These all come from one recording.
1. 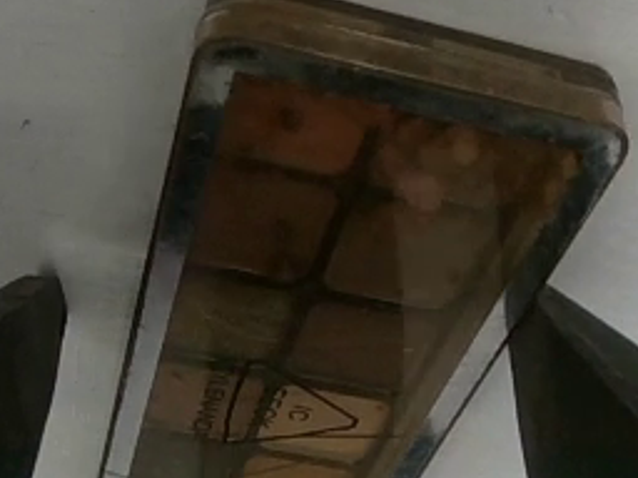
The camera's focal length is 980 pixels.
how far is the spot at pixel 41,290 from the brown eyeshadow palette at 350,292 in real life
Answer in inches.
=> ~1.8 inches
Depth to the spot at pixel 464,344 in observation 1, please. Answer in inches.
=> The spot at pixel 464,344 in observation 1 sits about 5.6 inches away.
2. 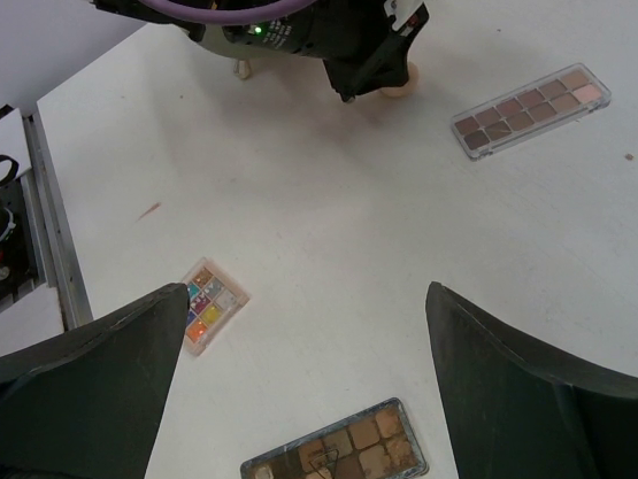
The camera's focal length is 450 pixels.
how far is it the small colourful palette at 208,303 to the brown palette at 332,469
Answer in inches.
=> Estimated: 7.5 inches.
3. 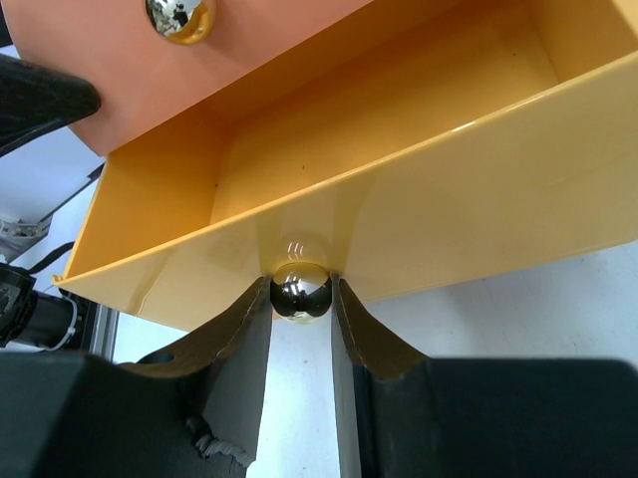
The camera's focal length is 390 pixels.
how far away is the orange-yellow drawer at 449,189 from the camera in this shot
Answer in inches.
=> About 4.1 inches.
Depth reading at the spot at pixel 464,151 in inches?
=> 3.7 inches, roughly.
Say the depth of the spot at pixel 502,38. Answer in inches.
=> 7.5 inches from the camera.
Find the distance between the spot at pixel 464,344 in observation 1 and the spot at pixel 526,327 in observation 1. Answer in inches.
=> Best guess: 0.4 inches.
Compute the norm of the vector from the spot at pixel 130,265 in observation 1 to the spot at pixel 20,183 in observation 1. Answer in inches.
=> The distance is about 0.8 inches.
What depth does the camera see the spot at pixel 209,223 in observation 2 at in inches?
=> Its depth is about 19.0 inches.
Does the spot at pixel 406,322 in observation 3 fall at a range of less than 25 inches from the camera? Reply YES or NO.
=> YES.
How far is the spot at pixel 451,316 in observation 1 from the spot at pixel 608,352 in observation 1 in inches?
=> Roughly 1.1 inches in a straight line.
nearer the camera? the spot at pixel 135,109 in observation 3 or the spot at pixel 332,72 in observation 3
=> I'd say the spot at pixel 135,109 in observation 3.
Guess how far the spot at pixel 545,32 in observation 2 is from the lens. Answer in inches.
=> 18.0 inches from the camera.
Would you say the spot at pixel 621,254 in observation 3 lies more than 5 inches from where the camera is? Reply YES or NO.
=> YES.
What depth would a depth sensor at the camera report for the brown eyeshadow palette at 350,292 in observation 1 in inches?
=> That's 5.3 inches.
